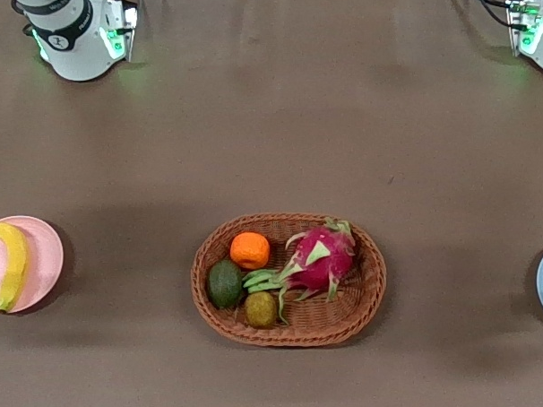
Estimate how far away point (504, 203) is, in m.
1.172
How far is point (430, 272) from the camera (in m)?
1.123
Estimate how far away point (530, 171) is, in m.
1.195
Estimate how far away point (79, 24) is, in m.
1.176
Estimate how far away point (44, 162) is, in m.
1.227
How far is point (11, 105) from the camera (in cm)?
127.0
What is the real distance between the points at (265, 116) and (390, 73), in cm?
28.8
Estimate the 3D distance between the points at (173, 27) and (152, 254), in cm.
54.9
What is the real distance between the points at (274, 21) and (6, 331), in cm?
85.4
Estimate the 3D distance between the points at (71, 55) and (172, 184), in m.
0.352
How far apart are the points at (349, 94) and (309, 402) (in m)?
0.646
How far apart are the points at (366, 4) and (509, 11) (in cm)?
32.4
